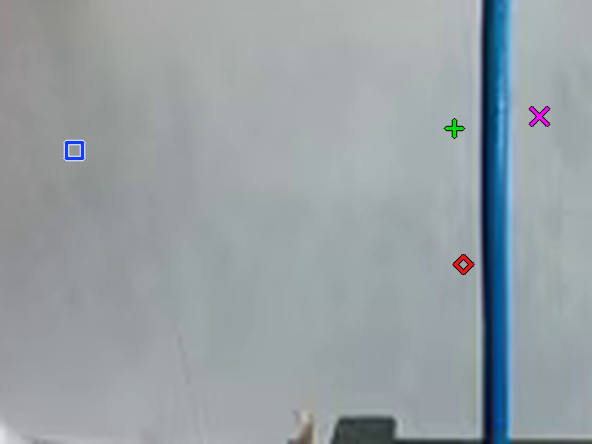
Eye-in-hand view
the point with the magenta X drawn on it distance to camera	40.2 centimetres.
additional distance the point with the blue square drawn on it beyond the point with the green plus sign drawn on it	7.8 centimetres.
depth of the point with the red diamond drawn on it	44.4 centimetres.
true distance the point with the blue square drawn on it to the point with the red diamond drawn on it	15.4 centimetres.
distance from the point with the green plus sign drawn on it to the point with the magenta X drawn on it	3.1 centimetres.
